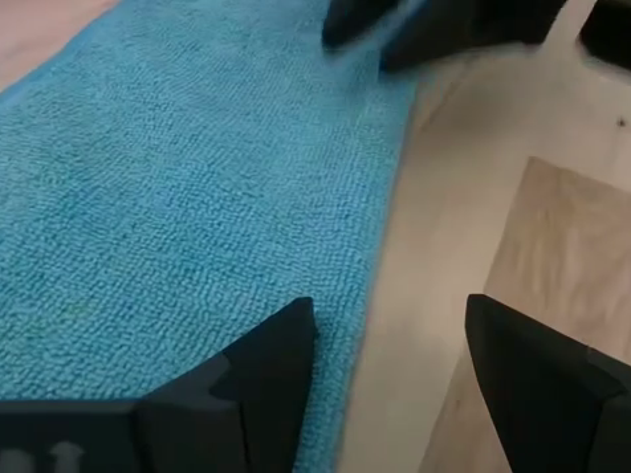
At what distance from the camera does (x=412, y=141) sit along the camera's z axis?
167 mm

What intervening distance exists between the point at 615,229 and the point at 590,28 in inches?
3.41

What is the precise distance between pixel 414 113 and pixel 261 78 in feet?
0.215

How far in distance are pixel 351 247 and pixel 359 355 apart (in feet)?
0.115

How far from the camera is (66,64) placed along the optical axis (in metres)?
0.179

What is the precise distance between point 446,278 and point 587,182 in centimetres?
8.1

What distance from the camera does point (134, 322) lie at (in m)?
0.111

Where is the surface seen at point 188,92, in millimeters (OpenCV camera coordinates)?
(-49, -57, 173)

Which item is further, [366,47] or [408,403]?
[366,47]

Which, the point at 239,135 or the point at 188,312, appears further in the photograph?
the point at 239,135

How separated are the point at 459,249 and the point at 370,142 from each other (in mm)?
56

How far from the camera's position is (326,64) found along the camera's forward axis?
19.2cm

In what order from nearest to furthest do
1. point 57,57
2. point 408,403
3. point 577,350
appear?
point 577,350
point 408,403
point 57,57

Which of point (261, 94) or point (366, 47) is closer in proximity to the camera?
point (261, 94)

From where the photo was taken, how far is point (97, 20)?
203 millimetres

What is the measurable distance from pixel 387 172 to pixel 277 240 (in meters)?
0.050

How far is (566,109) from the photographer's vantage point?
0.189 metres

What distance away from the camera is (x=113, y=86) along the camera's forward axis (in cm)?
17.2

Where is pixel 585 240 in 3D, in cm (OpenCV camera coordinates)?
(9.1, 0.1, 13.8)

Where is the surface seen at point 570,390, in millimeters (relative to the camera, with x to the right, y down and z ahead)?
(38, 23, 60)

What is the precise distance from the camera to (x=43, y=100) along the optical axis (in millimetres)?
164

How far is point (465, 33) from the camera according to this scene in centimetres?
14.2

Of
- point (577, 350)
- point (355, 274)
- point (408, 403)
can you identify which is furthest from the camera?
point (355, 274)
